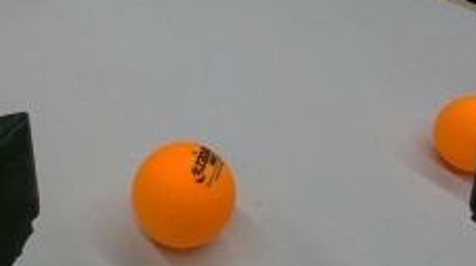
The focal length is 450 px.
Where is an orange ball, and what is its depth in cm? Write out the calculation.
Pixel: (183, 179)
Opposite edges: (183, 142), (183, 248)
Apparent size = 248 - 142 = 106 px
Real size ≈ 3.8 cm
Depth = focal length × real size / apparent size = 450 × 3.8 / 106 = 16.1 cm
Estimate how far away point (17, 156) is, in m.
0.08
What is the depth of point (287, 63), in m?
0.31
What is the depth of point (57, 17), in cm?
31.7
